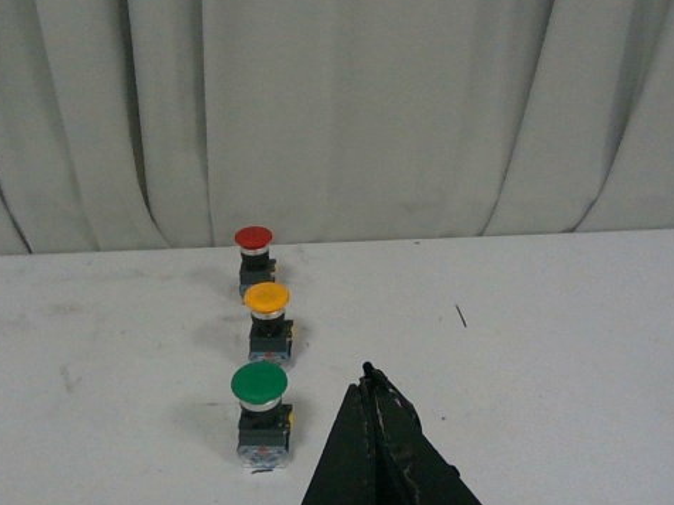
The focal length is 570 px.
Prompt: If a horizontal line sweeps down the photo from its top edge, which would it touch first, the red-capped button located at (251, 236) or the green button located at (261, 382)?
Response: the red-capped button

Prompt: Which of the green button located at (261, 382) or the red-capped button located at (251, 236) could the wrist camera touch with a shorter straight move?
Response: the green button

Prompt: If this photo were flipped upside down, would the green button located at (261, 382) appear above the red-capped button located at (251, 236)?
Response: yes

